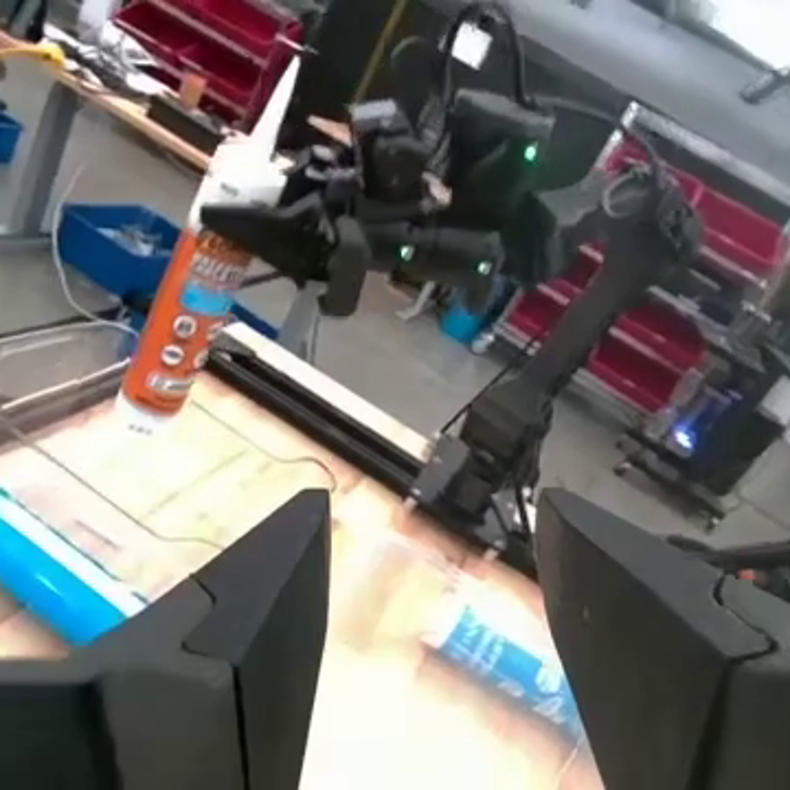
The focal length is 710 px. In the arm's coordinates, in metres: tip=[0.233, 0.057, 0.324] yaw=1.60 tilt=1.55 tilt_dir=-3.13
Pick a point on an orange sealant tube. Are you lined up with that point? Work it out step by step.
Orange sealant tube: pixel (174, 330)
Going straight down, the gripper lands: below the picture
Gap right in the picture ~ -0.095 m
Gap up in the picture ~ 0.386 m
Picture right, in the arm's axes = (cos(yaw), sin(yaw)) = (cos(1.60), sin(1.60)) = (-0.029, 1.000)
Picture up, in the arm's axes = (-sin(yaw), cos(yaw)) = (-1.000, -0.029)
Move = gap right * picture right + gap up * picture up = -0.095 * (-0.029, 1.000) + 0.386 * (-1.000, -0.029) = (-0.383, -0.106) m
Goal = tip + move = (0.233, 0.057) + (-0.383, -0.106) = (-0.150, -0.049) m
Distance to move = sqrt((-0.383)**2 + (-0.106)**2) = 0.397 m
Lined up (within 0.02 m)? 0.397 >= 0.02, so no
